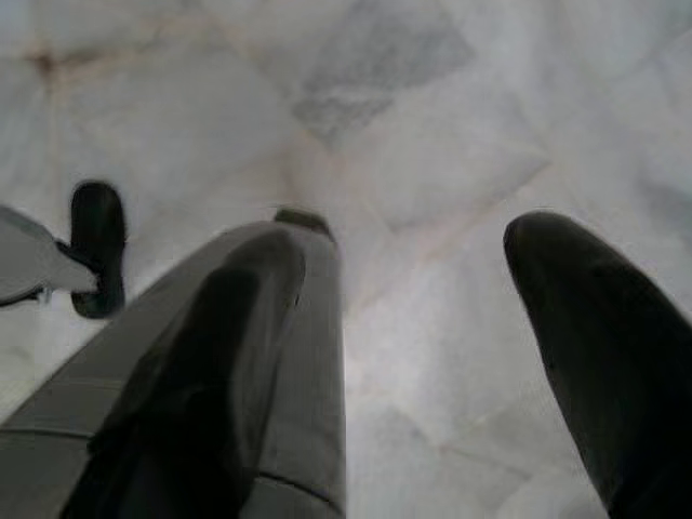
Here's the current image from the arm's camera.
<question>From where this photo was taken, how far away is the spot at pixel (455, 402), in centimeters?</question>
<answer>roughly 66.6 centimeters</answer>
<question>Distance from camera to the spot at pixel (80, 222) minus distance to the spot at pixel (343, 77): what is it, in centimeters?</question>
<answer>roughly -9.5 centimeters</answer>
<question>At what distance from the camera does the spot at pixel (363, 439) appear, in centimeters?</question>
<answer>roughly 66.5 centimeters</answer>
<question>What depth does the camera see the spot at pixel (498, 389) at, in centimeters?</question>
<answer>roughly 66.8 centimeters</answer>
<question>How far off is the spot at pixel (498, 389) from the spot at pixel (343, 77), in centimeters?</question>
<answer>roughly 51.3 centimeters</answer>
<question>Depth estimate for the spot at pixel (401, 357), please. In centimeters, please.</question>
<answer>roughly 65.3 centimeters</answer>
